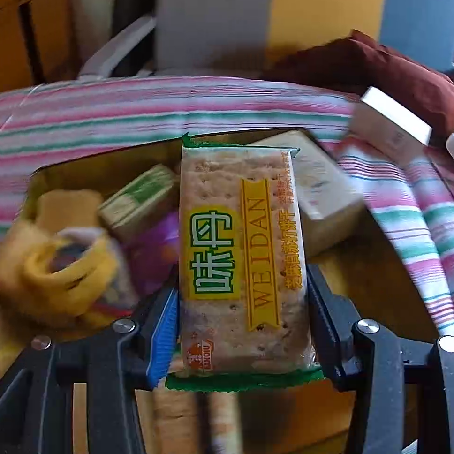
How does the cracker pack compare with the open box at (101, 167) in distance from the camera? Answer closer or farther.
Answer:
closer
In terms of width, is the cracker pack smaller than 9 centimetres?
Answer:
yes
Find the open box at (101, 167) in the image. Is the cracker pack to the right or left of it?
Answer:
right
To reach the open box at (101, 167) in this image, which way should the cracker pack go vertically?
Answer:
up
